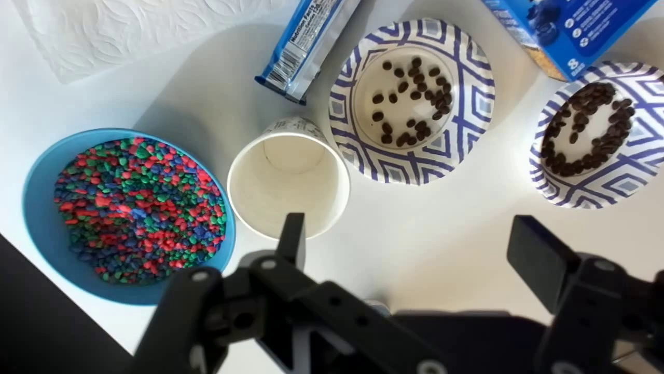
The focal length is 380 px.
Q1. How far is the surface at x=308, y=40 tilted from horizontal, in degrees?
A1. 21

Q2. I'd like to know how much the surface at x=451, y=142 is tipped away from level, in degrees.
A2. 65

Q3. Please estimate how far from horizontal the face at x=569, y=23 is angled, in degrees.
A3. 1

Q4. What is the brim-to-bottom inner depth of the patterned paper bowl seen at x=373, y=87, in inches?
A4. 1.4

